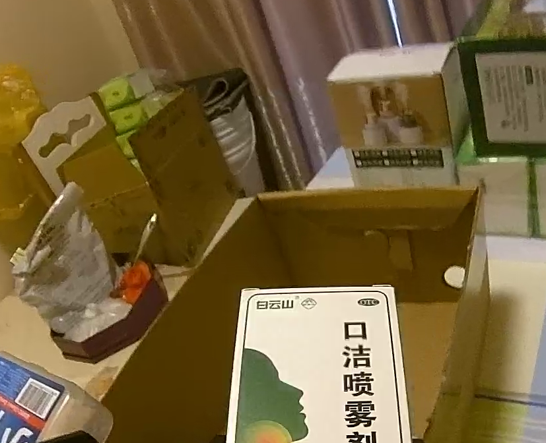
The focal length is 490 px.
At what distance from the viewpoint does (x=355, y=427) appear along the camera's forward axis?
12.0 cm

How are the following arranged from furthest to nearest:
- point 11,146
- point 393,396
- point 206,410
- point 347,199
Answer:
point 11,146 > point 347,199 > point 206,410 > point 393,396

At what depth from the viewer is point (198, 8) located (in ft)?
5.583

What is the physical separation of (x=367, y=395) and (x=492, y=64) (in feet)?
1.300

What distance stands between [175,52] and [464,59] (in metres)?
1.644

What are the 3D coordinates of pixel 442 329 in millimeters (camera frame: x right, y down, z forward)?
(155, 95, 426)

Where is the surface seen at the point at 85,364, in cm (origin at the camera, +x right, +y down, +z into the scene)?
(-43.6, 30.8, 104.8)

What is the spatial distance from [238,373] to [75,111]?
156.4 cm

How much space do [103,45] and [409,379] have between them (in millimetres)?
1948

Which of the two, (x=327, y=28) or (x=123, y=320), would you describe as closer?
(x=123, y=320)

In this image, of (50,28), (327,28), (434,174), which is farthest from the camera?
(50,28)

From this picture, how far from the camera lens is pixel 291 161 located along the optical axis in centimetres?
180.9

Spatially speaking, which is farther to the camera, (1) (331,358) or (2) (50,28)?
(2) (50,28)

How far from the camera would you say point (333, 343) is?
0.142 meters

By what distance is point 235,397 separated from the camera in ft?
0.432

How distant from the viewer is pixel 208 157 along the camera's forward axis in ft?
4.837

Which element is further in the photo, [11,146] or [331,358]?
[11,146]

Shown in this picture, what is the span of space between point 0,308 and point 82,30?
44.08 inches

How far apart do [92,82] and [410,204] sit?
1794 mm

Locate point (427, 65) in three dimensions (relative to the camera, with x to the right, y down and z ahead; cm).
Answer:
(16.1, -17.6, 50.4)

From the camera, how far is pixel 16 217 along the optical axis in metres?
1.428

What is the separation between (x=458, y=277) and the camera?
1.424 feet

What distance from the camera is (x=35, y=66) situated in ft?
5.436
